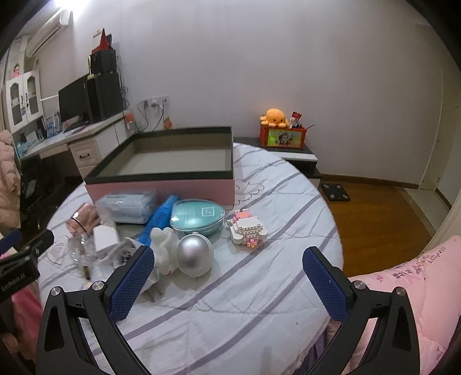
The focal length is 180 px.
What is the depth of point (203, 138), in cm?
44.3
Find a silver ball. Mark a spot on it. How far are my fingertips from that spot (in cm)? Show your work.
Where the fingertips would meet: at (228, 246), depth ≈ 12.9 cm
Silver ball: at (194, 254), depth ≈ 17.1 cm
Ahead = object depth - fingertip depth = 17.1 - 12.9 = 4.2 cm
Right of the fingertips ≈ -3.4 cm
Down from the fingertips ≈ 2.0 cm
Total distance = √(ahead² + right² + down²) = √(4.2² + (-3.4)² + 2.0²) = 5.8 cm
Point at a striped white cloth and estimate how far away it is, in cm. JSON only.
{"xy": [253, 315], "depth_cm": 14.4}
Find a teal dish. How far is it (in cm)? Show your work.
Location: (202, 216)
Edge pixels: (171, 216), (224, 218)
Size in pixels = √((224 - 171)² + (218 - 216)²) = 53 px
Physical size ≈ 6.8 cm
Depth = focal length · physical size / size in pixels = 180 · 6.8 / 53 = 23.1 cm
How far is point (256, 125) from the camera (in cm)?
135.3
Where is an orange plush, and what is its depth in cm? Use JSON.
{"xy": [274, 117], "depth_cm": 112.0}
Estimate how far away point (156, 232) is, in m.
0.17
